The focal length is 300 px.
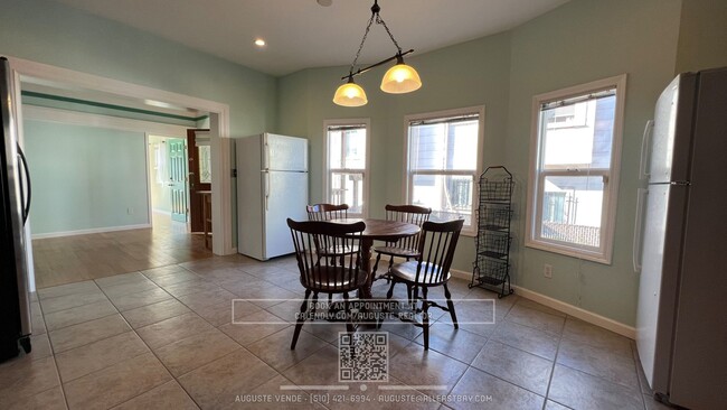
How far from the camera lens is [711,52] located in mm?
1950

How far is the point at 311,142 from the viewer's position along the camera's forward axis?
452 cm

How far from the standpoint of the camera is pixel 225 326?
2.33 metres

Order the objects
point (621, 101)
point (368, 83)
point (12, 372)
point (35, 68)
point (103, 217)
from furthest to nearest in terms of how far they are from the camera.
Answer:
point (103, 217) → point (368, 83) → point (35, 68) → point (621, 101) → point (12, 372)

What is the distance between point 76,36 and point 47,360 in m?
3.01

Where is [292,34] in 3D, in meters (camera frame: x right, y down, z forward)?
(-0.81, -1.94, 3.37)

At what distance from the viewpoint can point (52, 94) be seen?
4977 millimetres

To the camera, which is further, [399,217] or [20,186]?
[399,217]

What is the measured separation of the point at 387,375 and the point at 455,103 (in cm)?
294

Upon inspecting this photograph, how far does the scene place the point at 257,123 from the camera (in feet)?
15.2

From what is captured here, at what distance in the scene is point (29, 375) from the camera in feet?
5.67

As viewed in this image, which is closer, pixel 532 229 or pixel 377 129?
pixel 532 229

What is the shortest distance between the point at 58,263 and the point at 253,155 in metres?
2.82

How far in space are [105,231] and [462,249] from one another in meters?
6.76

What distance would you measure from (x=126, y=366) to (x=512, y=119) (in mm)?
3736

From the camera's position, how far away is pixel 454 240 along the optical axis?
2078 mm

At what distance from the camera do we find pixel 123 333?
2205 mm

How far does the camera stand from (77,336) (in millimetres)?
2145

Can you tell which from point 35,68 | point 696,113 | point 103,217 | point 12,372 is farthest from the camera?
point 103,217

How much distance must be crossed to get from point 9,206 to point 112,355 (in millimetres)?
1107

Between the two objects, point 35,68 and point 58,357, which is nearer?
point 58,357

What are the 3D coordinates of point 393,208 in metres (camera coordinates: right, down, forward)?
(0.33, 0.04, 3.29)

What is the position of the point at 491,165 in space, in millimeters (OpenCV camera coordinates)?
(1417, -439, 3275)
